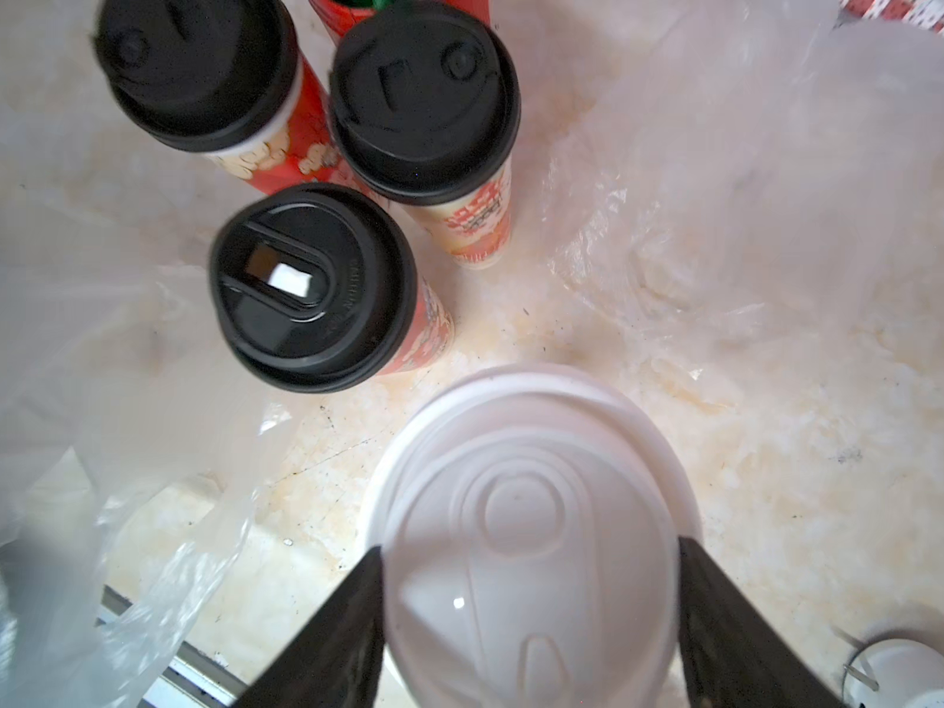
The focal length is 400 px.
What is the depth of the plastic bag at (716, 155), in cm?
34.7
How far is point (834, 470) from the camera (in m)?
0.330
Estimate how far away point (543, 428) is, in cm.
9.4
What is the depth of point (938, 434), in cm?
33.1
